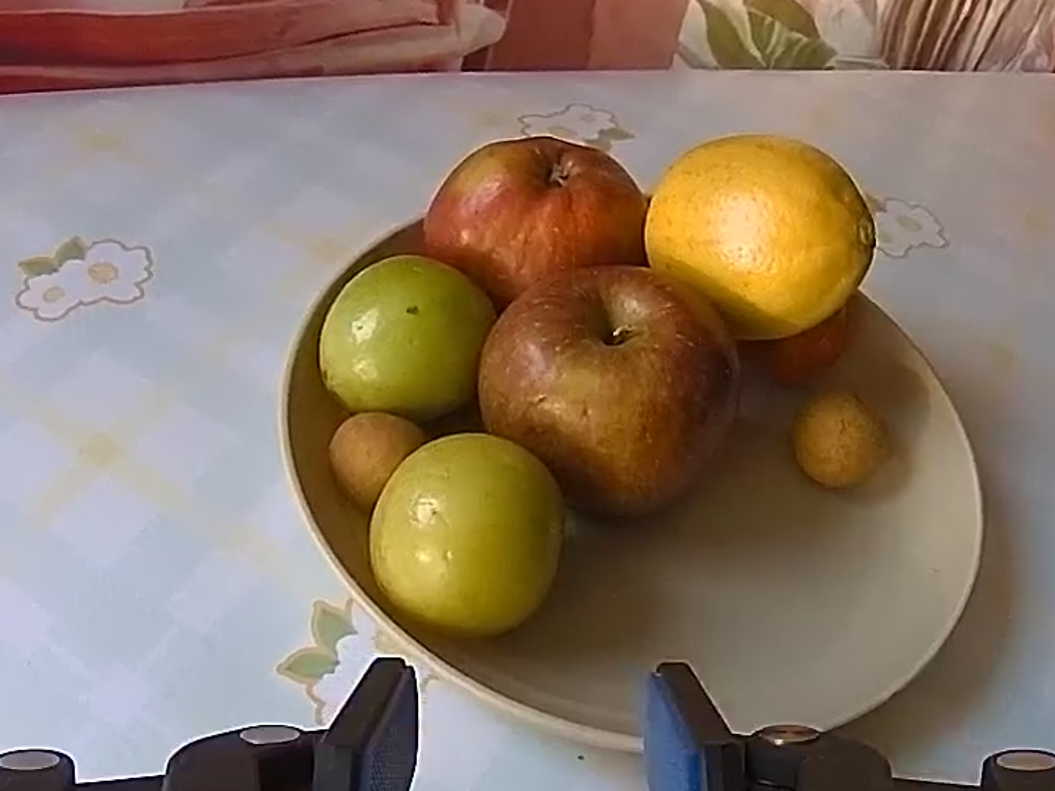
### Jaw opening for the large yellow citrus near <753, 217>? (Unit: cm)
5.8 cm

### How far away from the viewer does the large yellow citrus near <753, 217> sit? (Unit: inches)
10.7 in

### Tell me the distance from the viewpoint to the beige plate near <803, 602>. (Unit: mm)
288 mm

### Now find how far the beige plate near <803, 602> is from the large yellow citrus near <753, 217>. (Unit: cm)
10.4 cm

